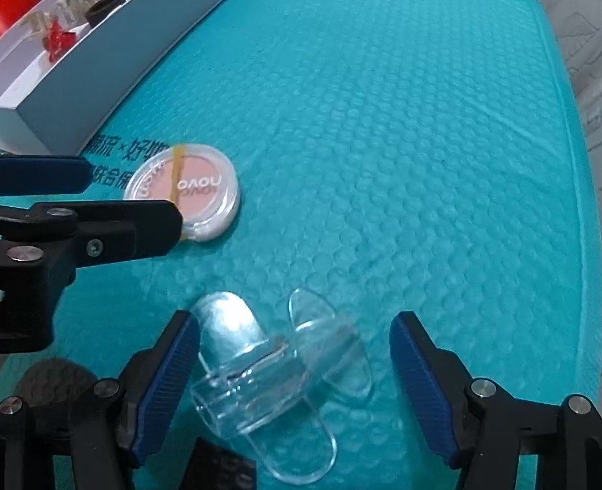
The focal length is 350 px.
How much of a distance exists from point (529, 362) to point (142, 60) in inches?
11.15

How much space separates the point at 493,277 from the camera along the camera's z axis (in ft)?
0.411

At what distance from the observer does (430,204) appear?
5.66 inches

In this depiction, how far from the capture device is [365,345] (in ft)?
0.404

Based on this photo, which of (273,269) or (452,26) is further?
(452,26)

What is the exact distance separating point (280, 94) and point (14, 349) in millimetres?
178

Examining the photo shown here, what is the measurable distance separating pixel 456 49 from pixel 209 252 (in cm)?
18.9

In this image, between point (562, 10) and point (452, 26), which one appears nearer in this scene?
point (452, 26)

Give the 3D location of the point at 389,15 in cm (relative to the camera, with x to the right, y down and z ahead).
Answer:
(6.4, -16.1, 20.7)

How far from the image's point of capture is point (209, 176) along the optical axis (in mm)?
153

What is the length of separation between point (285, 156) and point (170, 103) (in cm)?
9.3

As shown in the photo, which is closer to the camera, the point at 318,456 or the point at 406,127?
the point at 318,456

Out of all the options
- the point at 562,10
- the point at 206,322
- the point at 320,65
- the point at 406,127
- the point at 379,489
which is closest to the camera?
the point at 379,489

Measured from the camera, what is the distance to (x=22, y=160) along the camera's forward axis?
11.7 centimetres

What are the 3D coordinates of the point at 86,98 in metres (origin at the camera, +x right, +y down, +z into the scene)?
(-0.135, -0.090, 0.179)

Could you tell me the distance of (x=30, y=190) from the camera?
0.126 metres

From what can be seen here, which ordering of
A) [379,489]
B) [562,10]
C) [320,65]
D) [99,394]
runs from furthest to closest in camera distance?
[562,10] > [320,65] > [379,489] > [99,394]

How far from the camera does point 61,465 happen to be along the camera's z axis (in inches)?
4.25

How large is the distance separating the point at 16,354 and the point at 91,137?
14.2 centimetres

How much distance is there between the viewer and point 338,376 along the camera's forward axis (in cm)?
12.0

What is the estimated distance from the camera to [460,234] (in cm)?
13.6

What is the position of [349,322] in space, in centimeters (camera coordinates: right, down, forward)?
(1.8, 2.8, 12.7)

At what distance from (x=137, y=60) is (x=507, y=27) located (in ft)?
0.872
